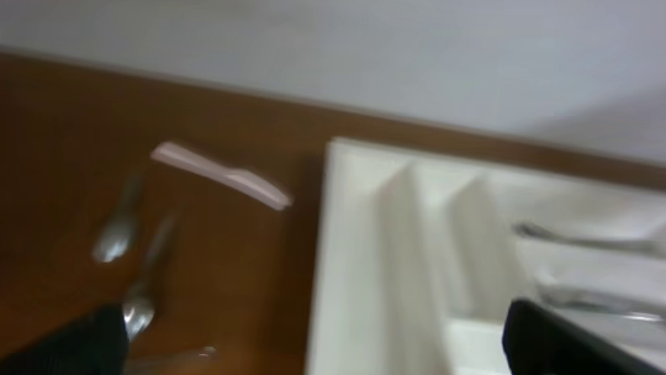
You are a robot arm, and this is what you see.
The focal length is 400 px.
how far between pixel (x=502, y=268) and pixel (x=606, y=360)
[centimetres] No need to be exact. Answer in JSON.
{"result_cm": 32}

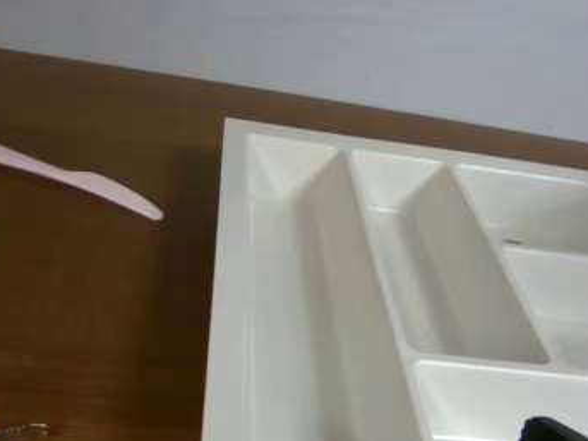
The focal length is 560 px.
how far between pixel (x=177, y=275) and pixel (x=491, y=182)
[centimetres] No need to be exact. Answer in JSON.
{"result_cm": 26}

